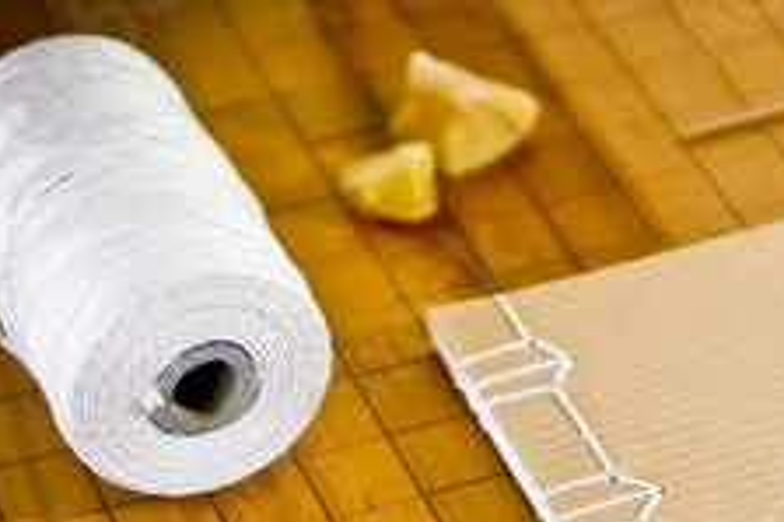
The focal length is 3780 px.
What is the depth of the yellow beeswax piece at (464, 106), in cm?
73.6
